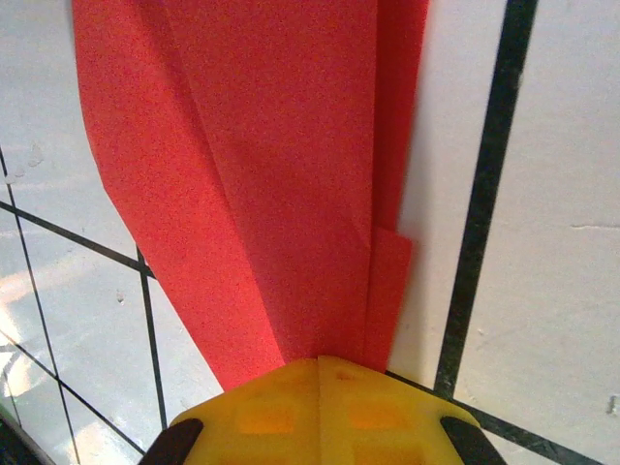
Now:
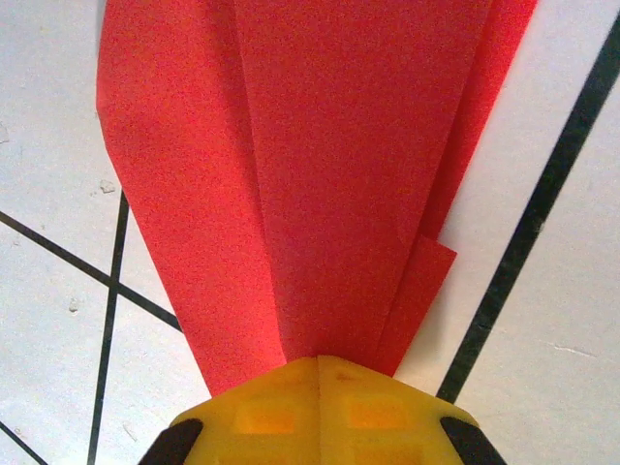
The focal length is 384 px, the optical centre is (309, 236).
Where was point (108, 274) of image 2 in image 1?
[136, 259]
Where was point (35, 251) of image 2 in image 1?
[82, 252]
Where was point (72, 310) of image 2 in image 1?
[119, 300]
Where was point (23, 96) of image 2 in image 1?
[43, 114]
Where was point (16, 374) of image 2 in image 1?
[96, 366]
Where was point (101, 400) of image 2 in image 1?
[159, 380]
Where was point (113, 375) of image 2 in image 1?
[162, 354]
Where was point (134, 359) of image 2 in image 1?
[174, 337]
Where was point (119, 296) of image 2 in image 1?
[149, 279]
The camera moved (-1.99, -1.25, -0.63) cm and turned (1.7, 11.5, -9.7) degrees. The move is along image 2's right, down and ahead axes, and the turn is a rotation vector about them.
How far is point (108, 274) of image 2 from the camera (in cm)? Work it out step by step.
In image 1: (136, 259)
Lens distortion: small
Corrected for the turn = (136, 259) rotated by (-1.7, -11.5, 9.7) degrees = (30, 234)
Shift in x = 30 − 108 = -78 px
Pixels from centre = 30 − 309 = -279 px
Depth = (focal length × move right − pixels from centre × move ahead) / shift = (384 × (-1.99) − (-279) × (-0.63)) / (-78) = (-764.16 − 175.77) / (-78) = -939.93 / (-78) = 12.1 cm
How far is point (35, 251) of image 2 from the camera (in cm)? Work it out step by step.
In image 1: (82, 252)
Lens distortion: small
Corrected for the turn = (82, 252) rotated by (-1.7, -11.5, 9.7) degrees = (-38, 215)
Shift in x = -38 − 35 = -73 px
Pixels from centre = -38 − 309 = -347 px
Depth = (focal length × move right − pixels from centre × move ahead) / shift = (384 × (-1.99) − (-347) × (-0.63)) / (-73) = (-764.16 − 218.61) / (-73) = -982.77 / (-73) = 13.5 cm
